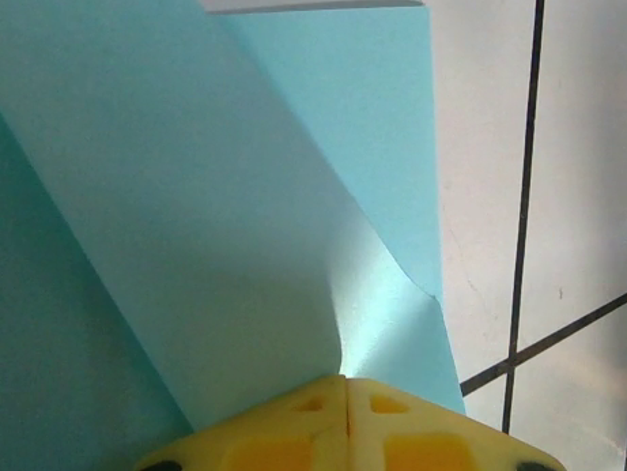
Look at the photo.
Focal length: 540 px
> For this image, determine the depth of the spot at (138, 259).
About 7 centimetres from the camera.
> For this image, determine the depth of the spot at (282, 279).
About 8 centimetres from the camera.
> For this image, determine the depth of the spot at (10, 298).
About 6 centimetres from the camera.
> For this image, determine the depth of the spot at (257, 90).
About 7 centimetres from the camera.
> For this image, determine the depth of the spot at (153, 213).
About 7 centimetres from the camera.
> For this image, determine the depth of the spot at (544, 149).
About 13 centimetres from the camera.
